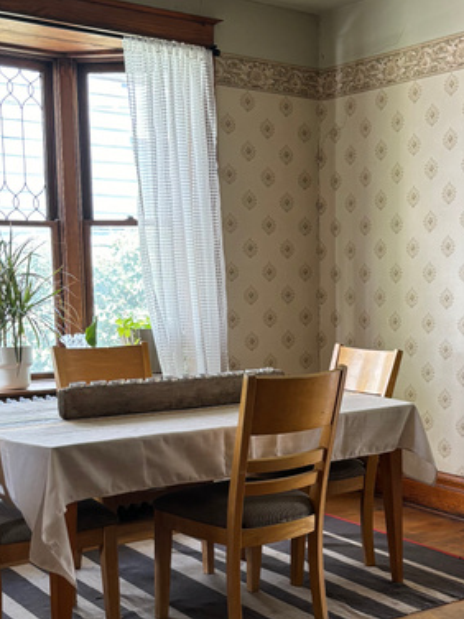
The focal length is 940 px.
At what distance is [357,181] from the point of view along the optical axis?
5.67 metres

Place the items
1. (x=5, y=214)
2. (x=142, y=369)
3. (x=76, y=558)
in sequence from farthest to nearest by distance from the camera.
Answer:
(x=5, y=214)
(x=142, y=369)
(x=76, y=558)

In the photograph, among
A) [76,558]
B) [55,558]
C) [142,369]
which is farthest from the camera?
[142,369]

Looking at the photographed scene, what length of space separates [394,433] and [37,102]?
2.86m

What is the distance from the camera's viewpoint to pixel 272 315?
5735 millimetres

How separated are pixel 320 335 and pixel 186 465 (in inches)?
113

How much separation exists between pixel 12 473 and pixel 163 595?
0.83 meters

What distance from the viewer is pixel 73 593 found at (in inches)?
120

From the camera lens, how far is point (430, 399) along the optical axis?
5.21m

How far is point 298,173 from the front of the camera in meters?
5.85

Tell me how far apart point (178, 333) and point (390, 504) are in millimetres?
1795

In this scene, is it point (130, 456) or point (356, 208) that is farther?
point (356, 208)

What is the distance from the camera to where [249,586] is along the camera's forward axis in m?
3.82

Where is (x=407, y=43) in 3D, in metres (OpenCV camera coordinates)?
(0.98, -1.46, 5.33)

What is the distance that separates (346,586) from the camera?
3871mm

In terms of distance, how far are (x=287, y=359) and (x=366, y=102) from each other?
5.22 feet

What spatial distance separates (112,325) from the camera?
17.8ft

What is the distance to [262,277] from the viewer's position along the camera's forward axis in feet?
18.7

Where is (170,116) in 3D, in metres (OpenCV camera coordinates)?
(-0.32, -1.02, 5.24)

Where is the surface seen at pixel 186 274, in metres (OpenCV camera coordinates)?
(-0.24, -0.19, 5.28)

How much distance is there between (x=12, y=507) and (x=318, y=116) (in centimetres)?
351

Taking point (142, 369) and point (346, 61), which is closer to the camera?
point (142, 369)

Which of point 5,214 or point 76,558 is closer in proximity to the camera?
point 76,558
